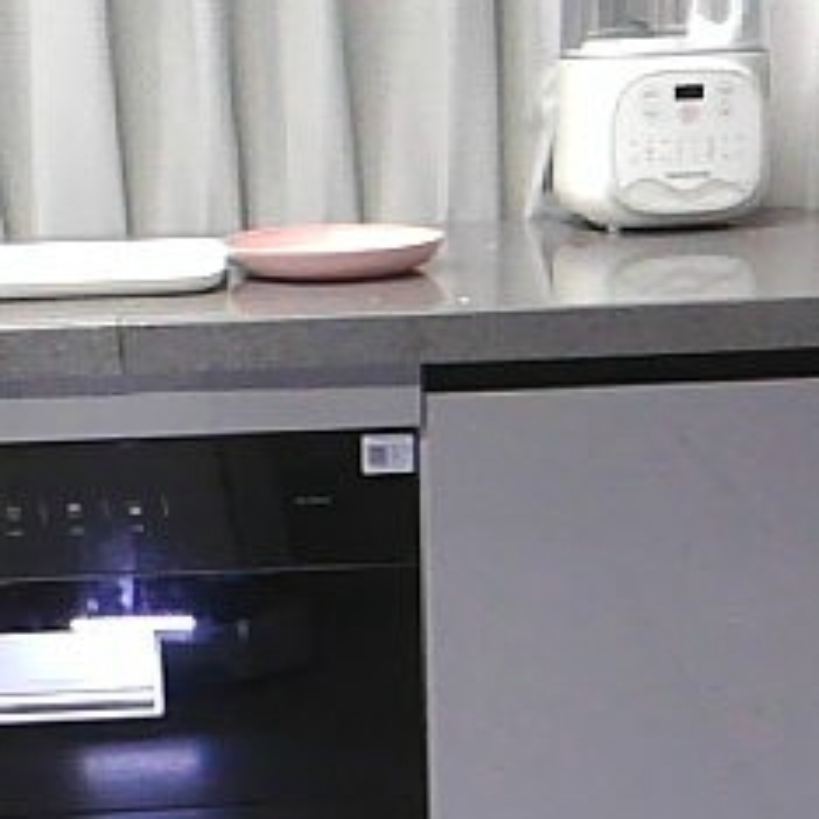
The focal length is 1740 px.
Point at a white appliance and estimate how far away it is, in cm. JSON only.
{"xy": [659, 106], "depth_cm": 167.1}
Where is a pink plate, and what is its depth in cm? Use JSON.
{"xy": [348, 246], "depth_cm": 156.2}
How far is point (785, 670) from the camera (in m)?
1.422
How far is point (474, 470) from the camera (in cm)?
135.4
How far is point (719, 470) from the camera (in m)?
1.360
